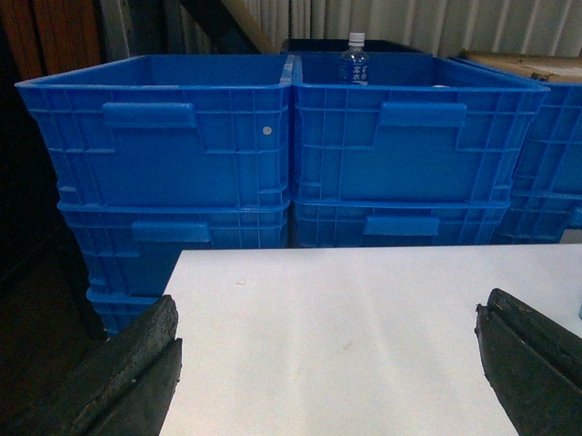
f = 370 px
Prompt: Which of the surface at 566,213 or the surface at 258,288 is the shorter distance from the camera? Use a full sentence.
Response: Between the surface at 258,288 and the surface at 566,213, the nearer to the camera turns out to be the surface at 258,288.

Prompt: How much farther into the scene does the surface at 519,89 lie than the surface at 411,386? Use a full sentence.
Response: The additional distance from the camera to the surface at 519,89, beyond the surface at 411,386, is 116 mm.

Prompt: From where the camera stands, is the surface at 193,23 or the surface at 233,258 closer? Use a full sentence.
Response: The surface at 193,23 and the surface at 233,258 differ in depth, and the closer of them is the surface at 233,258.

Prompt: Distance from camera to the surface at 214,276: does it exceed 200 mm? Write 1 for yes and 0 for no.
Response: 1

